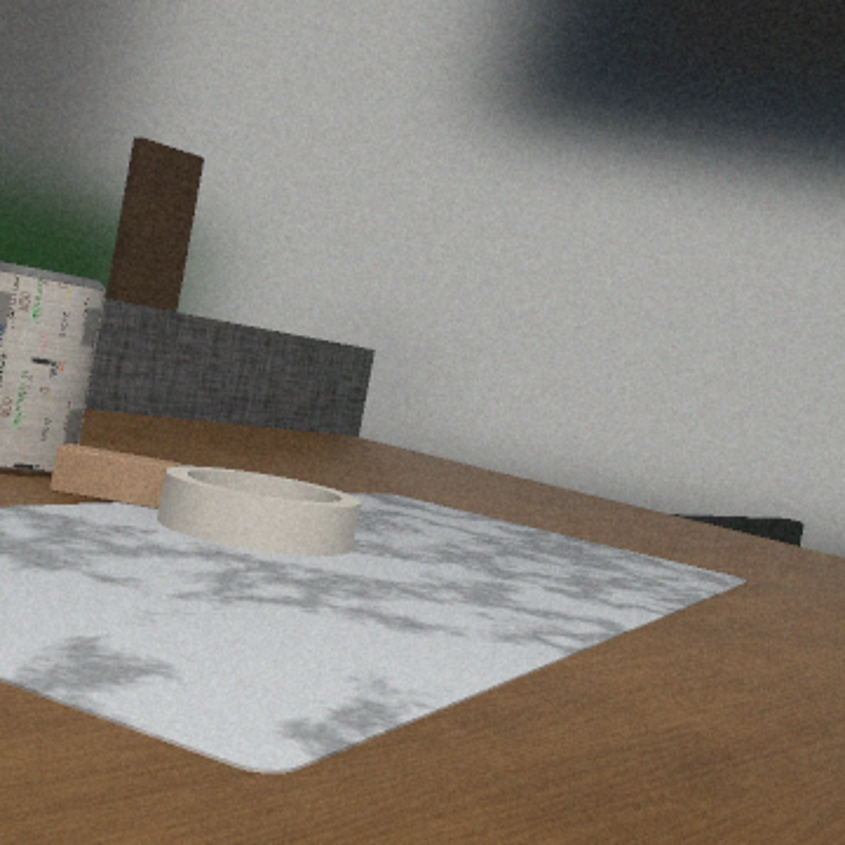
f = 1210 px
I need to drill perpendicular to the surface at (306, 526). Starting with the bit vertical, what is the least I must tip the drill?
Roughly 90 deg

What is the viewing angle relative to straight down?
Roughly 87 deg

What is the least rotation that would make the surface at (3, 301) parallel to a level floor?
Roughly 90 deg

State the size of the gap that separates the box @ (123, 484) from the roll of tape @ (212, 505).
Roughly 0.005 m

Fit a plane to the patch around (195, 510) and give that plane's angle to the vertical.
Roughly 0 deg

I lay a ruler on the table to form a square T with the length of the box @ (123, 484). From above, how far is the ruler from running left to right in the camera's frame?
Roughly 87 deg

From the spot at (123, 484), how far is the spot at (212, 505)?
Roughly 0.084 m

